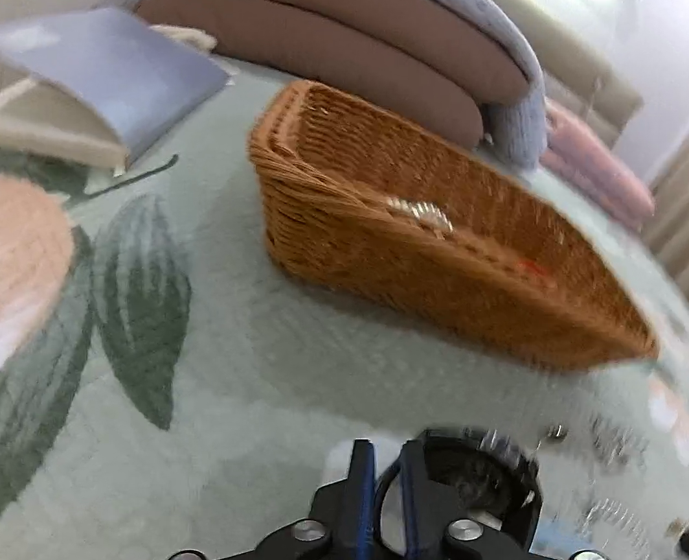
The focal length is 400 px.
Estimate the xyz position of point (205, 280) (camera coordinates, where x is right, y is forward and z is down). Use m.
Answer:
(-0.064, 0.178, -0.001)

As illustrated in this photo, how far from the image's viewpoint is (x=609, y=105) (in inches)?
61.75

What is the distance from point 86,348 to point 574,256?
364 mm

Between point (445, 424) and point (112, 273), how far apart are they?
0.552ft

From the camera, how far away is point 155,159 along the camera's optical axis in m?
0.239

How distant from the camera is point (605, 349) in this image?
0.678 ft

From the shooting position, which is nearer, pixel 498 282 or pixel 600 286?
pixel 498 282

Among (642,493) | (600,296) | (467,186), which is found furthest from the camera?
(467,186)

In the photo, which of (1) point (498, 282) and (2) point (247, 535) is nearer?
(2) point (247, 535)

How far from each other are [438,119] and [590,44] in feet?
5.264

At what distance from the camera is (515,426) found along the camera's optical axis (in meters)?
0.190

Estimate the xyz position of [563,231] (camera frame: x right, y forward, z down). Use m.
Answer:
(0.204, 0.338, -0.053)

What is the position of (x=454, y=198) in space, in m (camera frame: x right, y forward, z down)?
(0.090, 0.325, -0.071)

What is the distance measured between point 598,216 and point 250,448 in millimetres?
1311

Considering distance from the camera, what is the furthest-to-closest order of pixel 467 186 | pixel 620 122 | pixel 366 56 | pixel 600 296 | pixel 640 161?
pixel 640 161 > pixel 620 122 > pixel 366 56 > pixel 467 186 > pixel 600 296

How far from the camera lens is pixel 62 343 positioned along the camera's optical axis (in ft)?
0.407

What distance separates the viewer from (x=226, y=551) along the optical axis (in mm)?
97

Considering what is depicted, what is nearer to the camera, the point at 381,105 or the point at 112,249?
the point at 112,249

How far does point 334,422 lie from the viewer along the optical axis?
0.493ft

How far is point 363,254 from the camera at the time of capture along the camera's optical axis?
17.4 centimetres

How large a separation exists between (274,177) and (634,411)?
0.338 m

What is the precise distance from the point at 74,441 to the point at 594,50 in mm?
2208

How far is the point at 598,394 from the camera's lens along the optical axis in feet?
0.847
